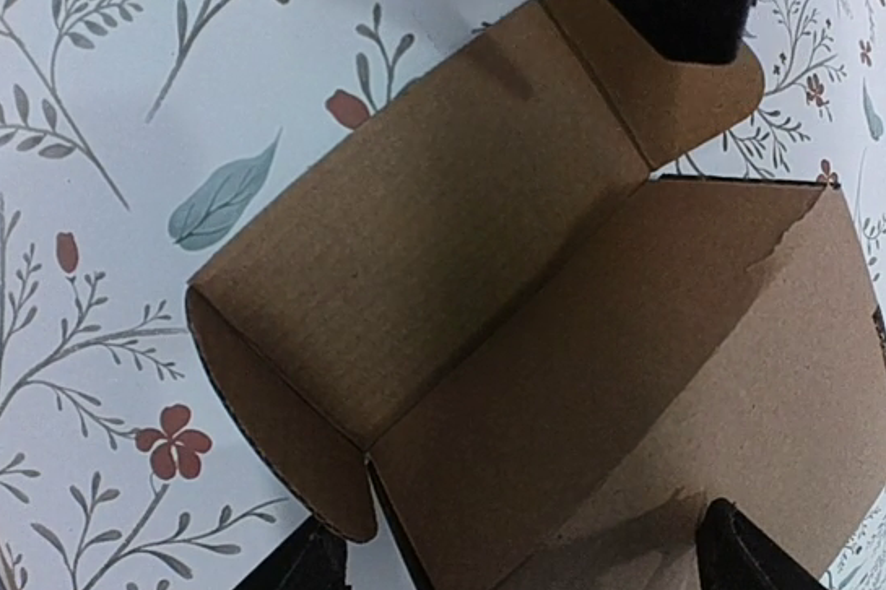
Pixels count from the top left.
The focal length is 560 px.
**Question:** Of left or right, which half of the picture contains the part of the flowered table cloth near (204, 21)?
**Answer:** Left

**Question:** Suppose the picture is rotated 270 degrees counterclockwise. Is the flowered table cloth near (204, 21) then in the top or bottom half?
**Answer:** Top

